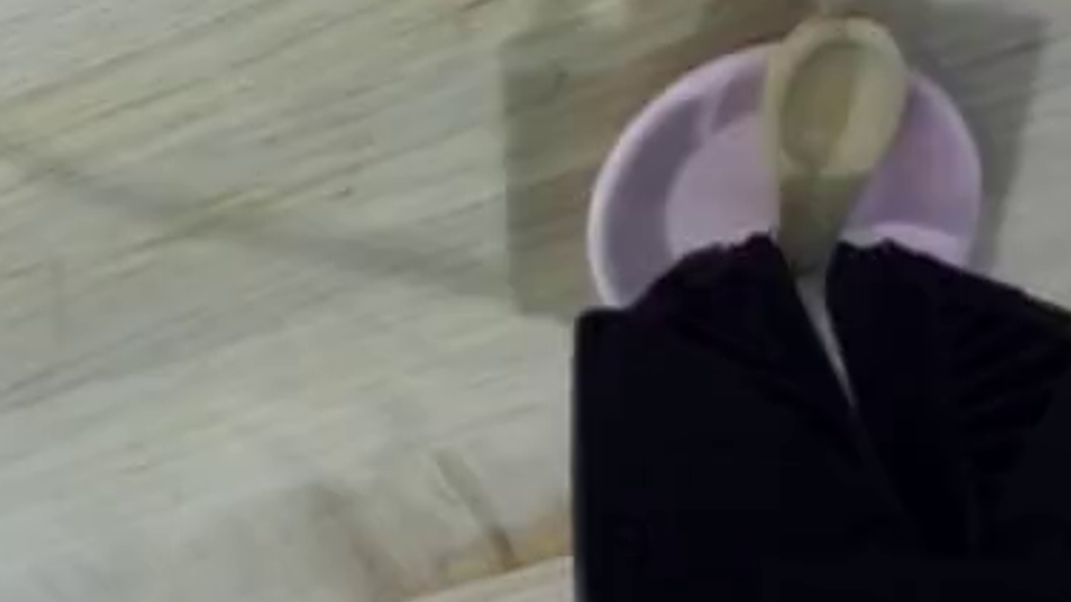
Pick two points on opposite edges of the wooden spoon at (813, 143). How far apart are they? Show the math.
True span ≈ 2.2 cm
Endpoints: (764, 135), (882, 155)
Span in pixels = √((882 - 764)² + (155 - 135)²) = 120 px
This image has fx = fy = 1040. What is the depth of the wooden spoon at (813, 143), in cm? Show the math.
Distance from the camera = focal length · true span / span in pixels = 1040 · 2.2 / 120 = 19.1 cm
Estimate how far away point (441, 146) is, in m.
0.207
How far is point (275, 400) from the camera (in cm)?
23.4
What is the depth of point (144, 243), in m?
0.212
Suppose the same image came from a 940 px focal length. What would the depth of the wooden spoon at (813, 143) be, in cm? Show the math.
Distance from the camera = focal length · true span / span in pixels = 940 · 2.2 / 120 = 17.2 cm
